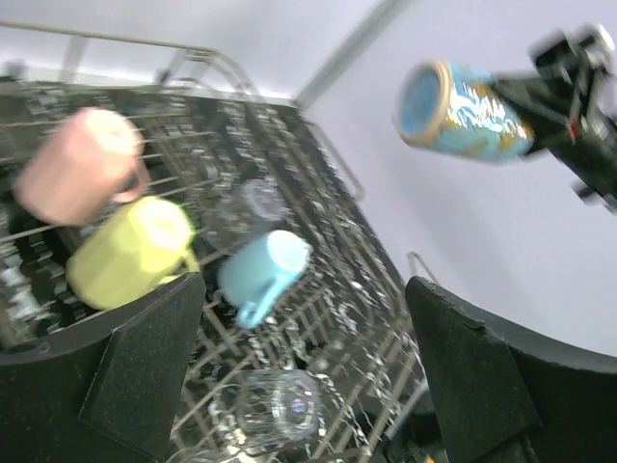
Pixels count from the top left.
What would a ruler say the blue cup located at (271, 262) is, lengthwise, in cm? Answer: 12.7cm
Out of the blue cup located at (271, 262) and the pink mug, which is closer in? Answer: The pink mug
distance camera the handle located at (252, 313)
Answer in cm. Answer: 47.2cm
